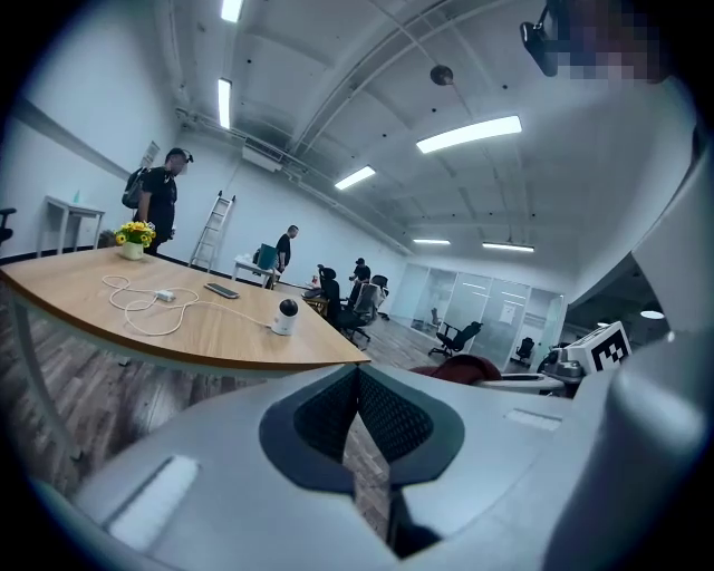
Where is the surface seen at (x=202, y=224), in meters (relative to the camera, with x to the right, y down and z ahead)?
(-3.430, -1.278, 2.887)

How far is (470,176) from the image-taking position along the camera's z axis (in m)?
2.753

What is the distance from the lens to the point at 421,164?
9.791ft

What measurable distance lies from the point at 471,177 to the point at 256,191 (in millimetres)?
4873

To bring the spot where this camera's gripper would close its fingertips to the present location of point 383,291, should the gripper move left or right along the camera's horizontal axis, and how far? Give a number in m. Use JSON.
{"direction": "right", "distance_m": 0.446}

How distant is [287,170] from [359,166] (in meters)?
1.741

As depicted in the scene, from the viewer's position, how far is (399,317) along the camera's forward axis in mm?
6027

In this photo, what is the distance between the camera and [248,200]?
11.161 ft

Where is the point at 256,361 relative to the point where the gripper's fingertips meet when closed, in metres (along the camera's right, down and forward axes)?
(-0.236, 0.130, 0.221)

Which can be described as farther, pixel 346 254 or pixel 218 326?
pixel 346 254

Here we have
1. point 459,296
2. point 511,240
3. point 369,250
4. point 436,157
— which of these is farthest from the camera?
point 369,250

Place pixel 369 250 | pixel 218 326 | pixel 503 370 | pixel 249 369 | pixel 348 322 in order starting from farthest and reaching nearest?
pixel 369 250 → pixel 503 370 → pixel 348 322 → pixel 218 326 → pixel 249 369

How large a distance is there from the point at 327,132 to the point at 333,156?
0.780 meters

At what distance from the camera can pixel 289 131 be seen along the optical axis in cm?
263.3

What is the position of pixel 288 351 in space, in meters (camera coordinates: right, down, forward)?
(-0.186, 0.194, 0.427)

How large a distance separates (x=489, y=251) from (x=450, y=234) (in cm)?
140.6

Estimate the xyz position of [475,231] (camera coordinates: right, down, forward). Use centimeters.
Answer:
(364.8, -153.6, 439.2)

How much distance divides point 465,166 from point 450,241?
224.6cm

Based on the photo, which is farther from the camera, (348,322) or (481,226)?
(481,226)

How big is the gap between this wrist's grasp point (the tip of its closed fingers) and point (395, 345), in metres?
3.516

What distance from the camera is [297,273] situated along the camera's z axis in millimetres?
4397

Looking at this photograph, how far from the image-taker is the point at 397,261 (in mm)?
6523

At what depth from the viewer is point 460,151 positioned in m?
2.277

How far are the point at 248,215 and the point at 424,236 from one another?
18.537ft

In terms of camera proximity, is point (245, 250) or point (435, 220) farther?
point (435, 220)

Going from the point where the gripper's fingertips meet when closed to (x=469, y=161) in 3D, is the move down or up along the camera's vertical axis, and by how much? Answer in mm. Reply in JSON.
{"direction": "up", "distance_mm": 2315}

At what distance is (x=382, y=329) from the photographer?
424.4cm
